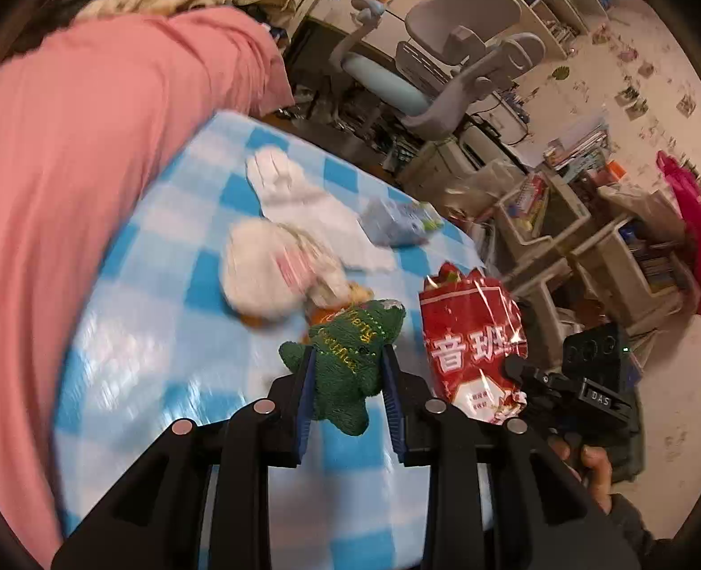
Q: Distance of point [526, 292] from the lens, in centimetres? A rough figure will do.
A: Close to 82 centimetres.
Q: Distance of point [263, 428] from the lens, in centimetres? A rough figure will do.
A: Close to 7 centimetres.
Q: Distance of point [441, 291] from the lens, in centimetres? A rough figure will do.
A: Close to 20 centimetres.
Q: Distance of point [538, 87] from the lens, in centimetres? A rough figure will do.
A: Close to 103 centimetres.
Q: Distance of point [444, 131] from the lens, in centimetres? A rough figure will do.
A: Close to 61 centimetres.
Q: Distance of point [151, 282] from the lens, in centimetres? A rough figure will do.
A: Close to 16 centimetres.
